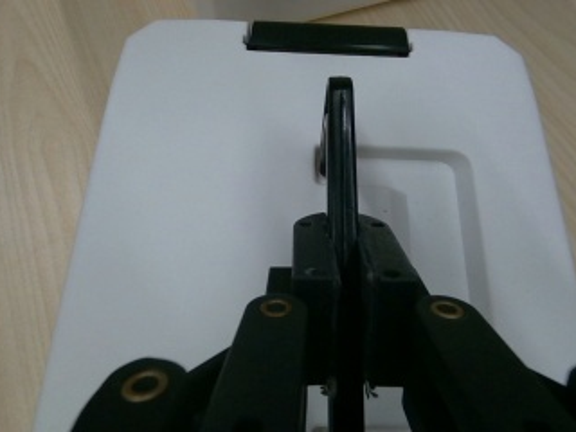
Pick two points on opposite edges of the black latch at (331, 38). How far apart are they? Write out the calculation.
True size ≈ 6.3 cm
Edges: (245, 35), (409, 42)
Size in pixels = sqrt((409 - 245)^2 + (42 - 35)^2) = 164 px
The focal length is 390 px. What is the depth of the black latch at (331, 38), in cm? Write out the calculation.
Distance from the camera = focal length * true size / size in pixels = 390 * 6.3 / 164 = 15.0 cm
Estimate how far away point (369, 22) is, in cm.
23.3
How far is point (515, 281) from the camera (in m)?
0.115
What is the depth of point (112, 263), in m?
0.107
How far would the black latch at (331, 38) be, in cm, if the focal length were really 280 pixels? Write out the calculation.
Distance from the camera = focal length * true size / size in pixels = 280 * 6.3 / 164 = 10.8 cm
